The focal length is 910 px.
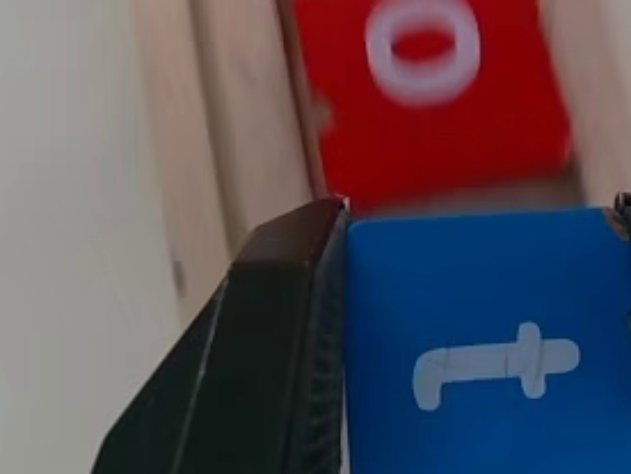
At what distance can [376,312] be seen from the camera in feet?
0.308

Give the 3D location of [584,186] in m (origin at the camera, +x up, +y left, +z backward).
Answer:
(0.006, -0.033, -0.110)

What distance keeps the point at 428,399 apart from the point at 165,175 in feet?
0.148

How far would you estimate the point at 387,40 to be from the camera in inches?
4.22

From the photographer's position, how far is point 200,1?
118 mm

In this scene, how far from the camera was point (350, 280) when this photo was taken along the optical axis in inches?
3.71

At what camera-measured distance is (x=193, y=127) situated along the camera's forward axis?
11.6 centimetres

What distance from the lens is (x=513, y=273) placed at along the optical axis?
0.092 meters

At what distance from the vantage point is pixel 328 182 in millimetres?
107

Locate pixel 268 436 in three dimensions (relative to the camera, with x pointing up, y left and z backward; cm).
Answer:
(-1.3, 0.3, -6.4)

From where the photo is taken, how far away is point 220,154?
0.380 ft

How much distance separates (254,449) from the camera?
63mm

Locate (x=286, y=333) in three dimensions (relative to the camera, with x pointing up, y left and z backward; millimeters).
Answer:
(-7, 2, -70)

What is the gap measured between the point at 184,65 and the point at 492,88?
0.040 m
